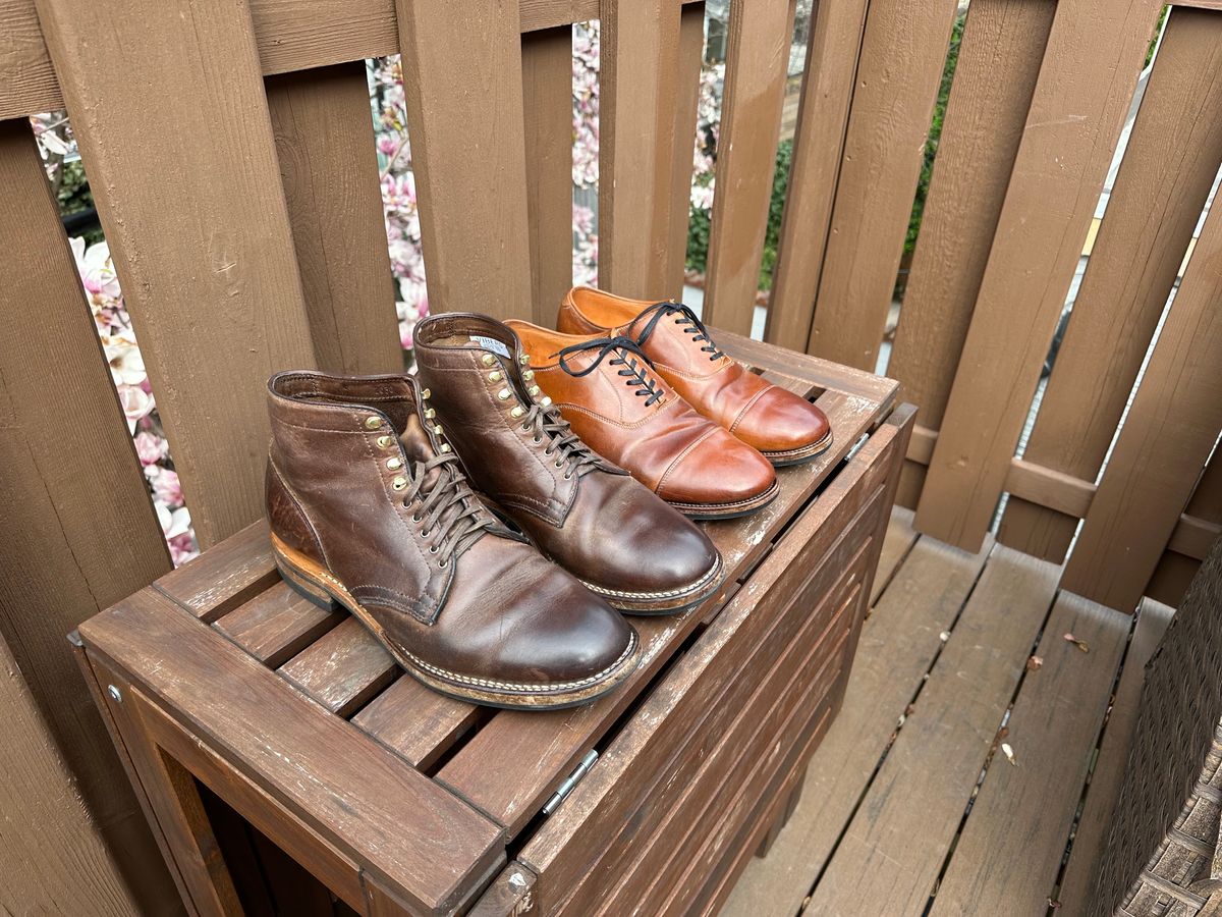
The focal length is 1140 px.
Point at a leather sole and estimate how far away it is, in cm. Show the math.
Pixel: (444, 678)
Endpoints: (275, 560), (594, 699)
Size in the image = sqrt((594 - 275)^2 + (699 - 560)^2) = 348 px
True size ≈ 23.3 cm
Depth = focal length * true size / size in the image = 1140 * 23.3 / 348 = 76.3 cm
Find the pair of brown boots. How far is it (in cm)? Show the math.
Pixel: (491, 545)
Endpoints: (271, 414), (685, 607)
Size in the image = sqrt((685 - 271)^2 + (607 - 414)^2) = 457 px
True size ≈ 32.2 cm
Depth = focal length * true size / size in the image = 1140 * 32.2 / 457 = 80.3 cm
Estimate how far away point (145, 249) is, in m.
0.813
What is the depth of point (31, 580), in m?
0.904
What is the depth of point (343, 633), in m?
0.827
